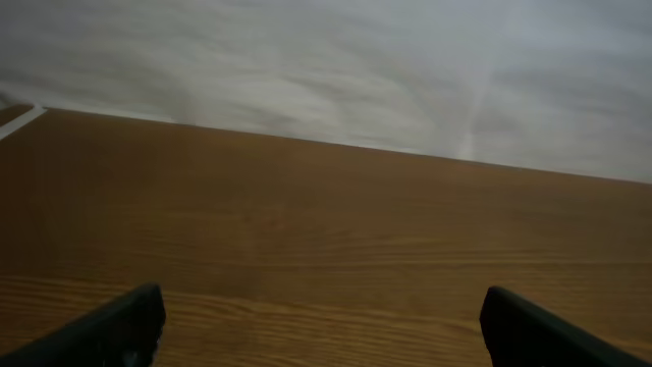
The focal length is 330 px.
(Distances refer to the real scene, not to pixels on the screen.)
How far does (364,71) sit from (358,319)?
1.396ft

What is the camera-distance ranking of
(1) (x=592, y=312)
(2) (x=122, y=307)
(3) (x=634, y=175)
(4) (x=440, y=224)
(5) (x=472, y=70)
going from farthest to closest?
(3) (x=634, y=175) → (5) (x=472, y=70) → (4) (x=440, y=224) → (1) (x=592, y=312) → (2) (x=122, y=307)

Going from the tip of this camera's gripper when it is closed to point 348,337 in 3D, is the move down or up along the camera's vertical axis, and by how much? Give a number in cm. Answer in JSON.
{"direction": "down", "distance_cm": 9.6}

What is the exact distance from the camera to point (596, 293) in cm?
36.4

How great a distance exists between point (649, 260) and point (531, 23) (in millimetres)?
381

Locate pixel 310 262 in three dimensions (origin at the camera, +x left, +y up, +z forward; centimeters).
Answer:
(0.9, -8.4, 35.6)

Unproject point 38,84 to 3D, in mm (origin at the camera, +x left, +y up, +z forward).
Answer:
(519, 185, 605)

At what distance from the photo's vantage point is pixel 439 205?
48.9cm

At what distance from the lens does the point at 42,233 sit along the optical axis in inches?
13.75

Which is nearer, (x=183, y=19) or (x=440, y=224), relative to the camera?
(x=440, y=224)

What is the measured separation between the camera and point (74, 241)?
346 mm

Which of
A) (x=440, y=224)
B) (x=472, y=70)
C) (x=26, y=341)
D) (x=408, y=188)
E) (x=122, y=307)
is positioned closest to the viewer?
(x=122, y=307)

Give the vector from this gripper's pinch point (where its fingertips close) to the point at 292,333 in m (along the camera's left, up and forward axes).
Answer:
(0.022, -0.092, 0.184)

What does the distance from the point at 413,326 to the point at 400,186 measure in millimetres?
263

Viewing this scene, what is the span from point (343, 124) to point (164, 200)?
1.134 ft

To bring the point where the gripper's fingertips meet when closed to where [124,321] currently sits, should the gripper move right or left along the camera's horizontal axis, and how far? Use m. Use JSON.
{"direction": "left", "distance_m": 0.048}

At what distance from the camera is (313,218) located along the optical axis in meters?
0.425

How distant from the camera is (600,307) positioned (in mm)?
345

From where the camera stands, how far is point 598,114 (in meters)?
0.590

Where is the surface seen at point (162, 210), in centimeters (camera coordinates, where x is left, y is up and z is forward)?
(19.3, -3.2, 40.6)

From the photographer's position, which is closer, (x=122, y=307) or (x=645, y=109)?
(x=122, y=307)

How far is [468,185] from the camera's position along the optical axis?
556 millimetres

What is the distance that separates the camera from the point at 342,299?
12.57 inches

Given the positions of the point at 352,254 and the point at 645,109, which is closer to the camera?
the point at 352,254

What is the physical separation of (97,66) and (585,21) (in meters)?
0.825

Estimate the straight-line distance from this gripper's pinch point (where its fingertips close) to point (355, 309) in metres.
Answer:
0.231

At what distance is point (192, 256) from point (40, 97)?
0.535 metres
